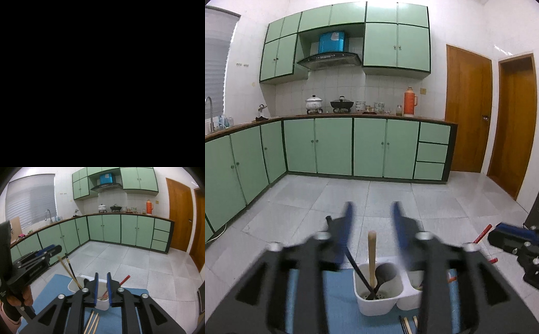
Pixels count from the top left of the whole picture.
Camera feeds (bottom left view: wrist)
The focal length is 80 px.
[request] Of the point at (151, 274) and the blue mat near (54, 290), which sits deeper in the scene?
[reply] The point at (151, 274)
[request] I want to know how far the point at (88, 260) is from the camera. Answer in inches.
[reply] ~57.9 inches
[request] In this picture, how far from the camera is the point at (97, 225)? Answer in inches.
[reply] ~75.7 inches
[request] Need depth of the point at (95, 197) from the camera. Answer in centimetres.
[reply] ~200.8 centimetres
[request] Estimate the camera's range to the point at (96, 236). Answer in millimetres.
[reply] ~2123 millimetres
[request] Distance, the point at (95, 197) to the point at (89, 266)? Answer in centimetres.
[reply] ~213.5 centimetres
